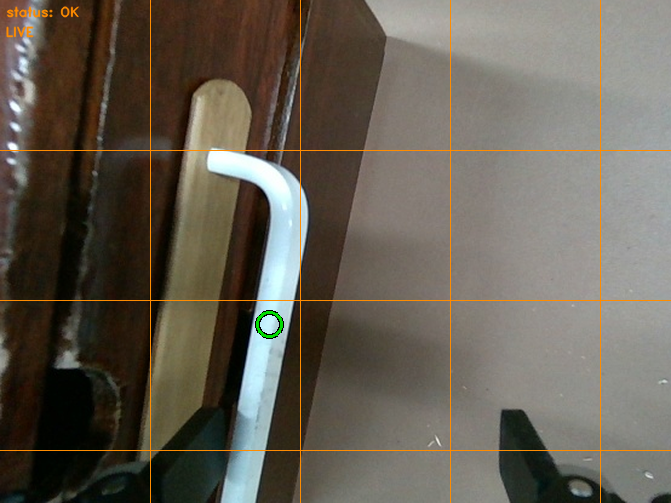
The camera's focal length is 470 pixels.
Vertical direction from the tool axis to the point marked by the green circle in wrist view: Up
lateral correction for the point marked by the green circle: Left
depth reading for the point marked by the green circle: 5.5 inches
